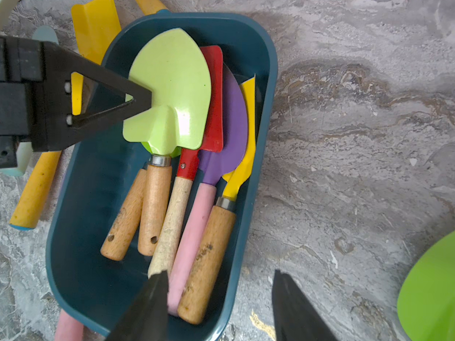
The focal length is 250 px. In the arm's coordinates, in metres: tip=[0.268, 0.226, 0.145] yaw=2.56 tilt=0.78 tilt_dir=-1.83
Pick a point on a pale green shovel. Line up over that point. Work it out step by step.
Pale green shovel: at (174, 82)
Going straight down, the gripper lands at: (267, 248)
Error right in the picture ~ -0.068 m
Error up in the picture ~ 0.131 m
Picture right, in the arm's axes = (cos(yaw), sin(yaw)) = (cos(2.56), sin(2.56)) = (-0.836, 0.549)
Picture up, in the arm's axes = (-sin(yaw), cos(yaw)) = (-0.549, -0.836)
Move = error right * picture right + error up * picture up = -0.068 * (-0.836, 0.549) + 0.131 * (-0.549, -0.836) = (-0.015, -0.147) m
New position = tip + move = (0.268, 0.226) + (-0.015, -0.147) = (0.253, 0.079) m
Length of the move = sqrt((-0.015)**2 + (-0.147)**2) = 0.148 m
Lined up already (within 0.02 m)? 0.148 >= 0.02, so no
